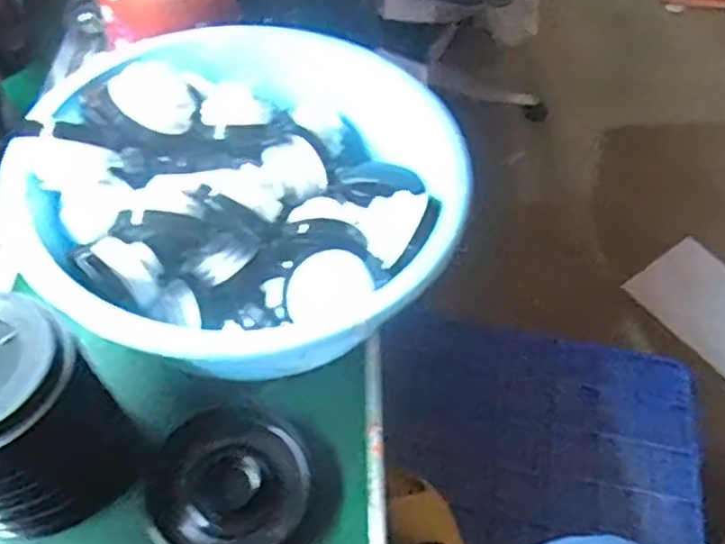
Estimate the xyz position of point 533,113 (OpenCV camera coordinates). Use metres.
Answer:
(0.471, -0.435, 1.921)

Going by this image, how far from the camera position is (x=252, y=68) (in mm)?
719

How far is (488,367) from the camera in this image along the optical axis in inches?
42.43

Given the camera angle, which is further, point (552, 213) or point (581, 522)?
point (552, 213)

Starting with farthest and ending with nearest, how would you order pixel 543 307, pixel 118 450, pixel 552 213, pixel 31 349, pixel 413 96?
1. pixel 552 213
2. pixel 543 307
3. pixel 413 96
4. pixel 118 450
5. pixel 31 349

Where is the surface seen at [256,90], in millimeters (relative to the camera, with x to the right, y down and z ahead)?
(-109, -186, 730)

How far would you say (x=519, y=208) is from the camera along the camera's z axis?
1.723 meters

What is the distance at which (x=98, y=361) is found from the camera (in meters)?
0.589

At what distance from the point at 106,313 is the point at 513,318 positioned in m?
1.211

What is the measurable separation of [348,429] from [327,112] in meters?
0.323

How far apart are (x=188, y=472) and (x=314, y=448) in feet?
0.334

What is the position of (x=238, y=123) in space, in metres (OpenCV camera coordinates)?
(-0.109, -0.130, 0.627)

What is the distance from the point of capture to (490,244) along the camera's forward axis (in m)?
1.618

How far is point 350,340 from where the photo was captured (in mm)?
516

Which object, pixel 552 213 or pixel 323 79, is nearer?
pixel 323 79

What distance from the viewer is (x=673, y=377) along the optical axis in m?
1.089

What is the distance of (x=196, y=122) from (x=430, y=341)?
565 mm

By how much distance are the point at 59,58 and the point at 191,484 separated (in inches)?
23.30

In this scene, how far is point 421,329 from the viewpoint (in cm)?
108.2

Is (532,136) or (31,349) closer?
(31,349)

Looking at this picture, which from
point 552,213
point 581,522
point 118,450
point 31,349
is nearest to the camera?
point 31,349

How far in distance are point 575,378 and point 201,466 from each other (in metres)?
0.683

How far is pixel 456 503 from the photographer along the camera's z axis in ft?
3.091
